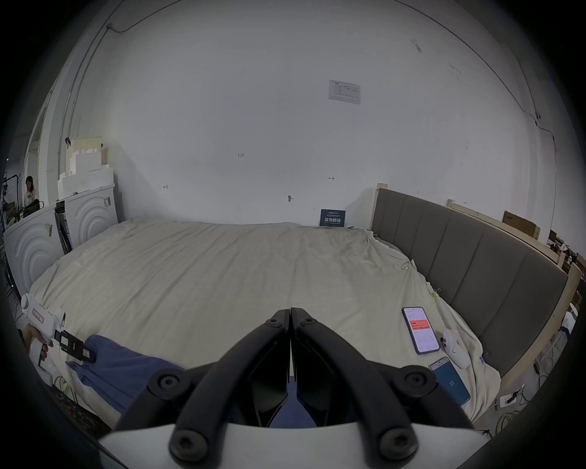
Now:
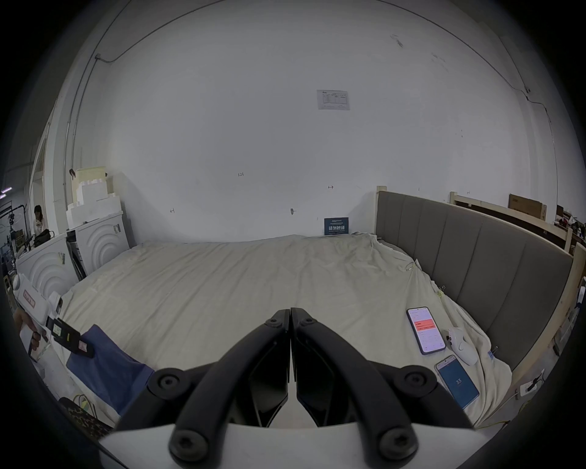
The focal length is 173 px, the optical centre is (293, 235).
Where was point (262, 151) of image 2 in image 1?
[265, 133]
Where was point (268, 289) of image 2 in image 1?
[261, 275]
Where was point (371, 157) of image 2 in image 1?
[376, 154]
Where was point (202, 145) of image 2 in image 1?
[204, 121]
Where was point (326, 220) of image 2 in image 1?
[323, 211]
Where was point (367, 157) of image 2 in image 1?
[372, 153]
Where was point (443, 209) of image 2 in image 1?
[446, 213]
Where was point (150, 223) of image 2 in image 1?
[141, 198]
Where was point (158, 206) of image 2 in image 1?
[152, 181]
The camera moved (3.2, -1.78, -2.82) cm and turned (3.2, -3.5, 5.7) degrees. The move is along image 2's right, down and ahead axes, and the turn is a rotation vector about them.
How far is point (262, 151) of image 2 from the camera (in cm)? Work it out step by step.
Match in image 1: (265, 133)
Lens distortion: too large to triangulate
Depth by eye ≈ 106.6 cm
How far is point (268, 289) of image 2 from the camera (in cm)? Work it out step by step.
Match in image 1: (261, 275)
Lens distortion: small
With the camera's turn undone = (261, 275) rotated by (-3.2, 3.5, -5.7) degrees = (276, 287)
Disparity in x = 276 - 268 = 8 px, too small to triangulate
Depth by eye ≈ 61.4 cm
